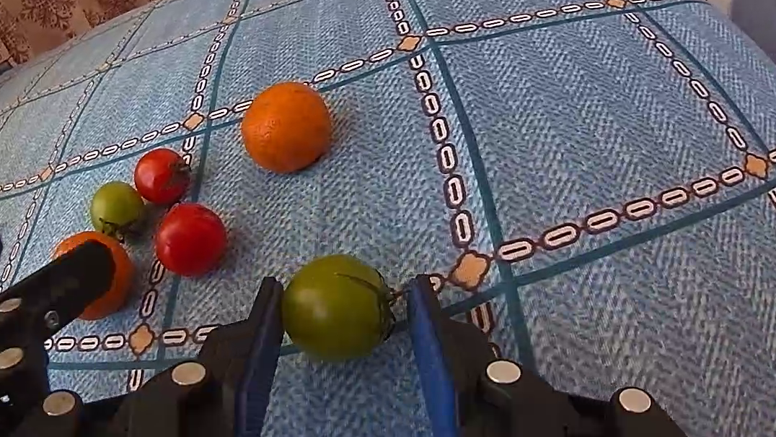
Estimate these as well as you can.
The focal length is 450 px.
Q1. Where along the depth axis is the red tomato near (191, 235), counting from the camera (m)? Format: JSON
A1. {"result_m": 0.156}

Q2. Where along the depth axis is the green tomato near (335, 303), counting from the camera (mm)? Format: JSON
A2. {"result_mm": 107}

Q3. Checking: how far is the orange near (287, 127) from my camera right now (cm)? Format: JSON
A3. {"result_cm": 17.2}

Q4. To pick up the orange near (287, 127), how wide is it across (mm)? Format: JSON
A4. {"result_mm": 37}

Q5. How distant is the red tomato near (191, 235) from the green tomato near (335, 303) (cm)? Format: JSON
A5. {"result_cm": 7.4}

